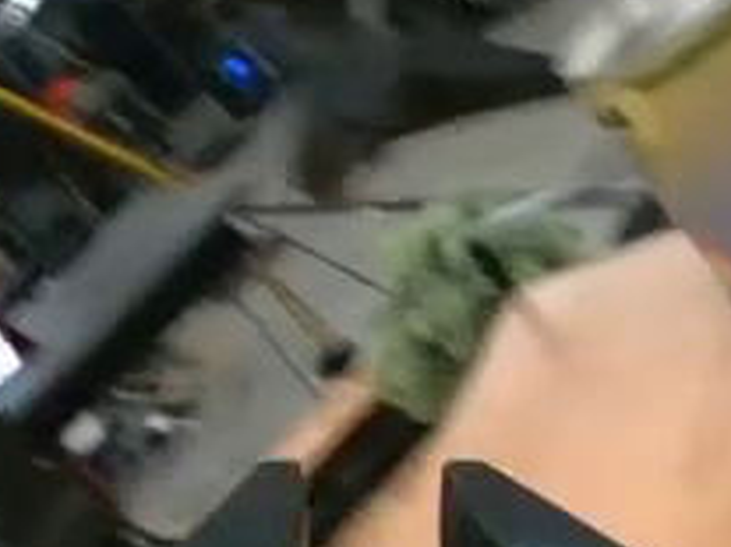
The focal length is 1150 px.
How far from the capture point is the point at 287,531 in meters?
0.088

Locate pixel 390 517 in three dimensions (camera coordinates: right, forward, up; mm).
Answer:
(14, 731, -156)

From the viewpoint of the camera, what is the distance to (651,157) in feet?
1.045

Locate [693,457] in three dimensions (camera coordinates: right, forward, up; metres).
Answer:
(0.092, 0.332, -0.052)

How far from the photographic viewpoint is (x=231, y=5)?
0.384 meters

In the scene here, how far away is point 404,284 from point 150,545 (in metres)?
0.269

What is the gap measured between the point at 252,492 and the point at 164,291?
101.4 cm

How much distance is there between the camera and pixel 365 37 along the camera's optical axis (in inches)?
14.28

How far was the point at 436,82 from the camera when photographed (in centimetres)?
36.9

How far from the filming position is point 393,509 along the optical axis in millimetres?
735

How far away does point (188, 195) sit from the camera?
1.257m

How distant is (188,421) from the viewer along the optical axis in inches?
153.13

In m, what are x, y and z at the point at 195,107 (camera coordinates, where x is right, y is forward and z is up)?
(-0.716, 4.761, 0.690)

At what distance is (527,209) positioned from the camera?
658 millimetres

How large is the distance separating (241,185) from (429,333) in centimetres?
56.1

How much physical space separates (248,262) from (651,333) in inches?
30.88

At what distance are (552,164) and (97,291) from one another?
2360 mm
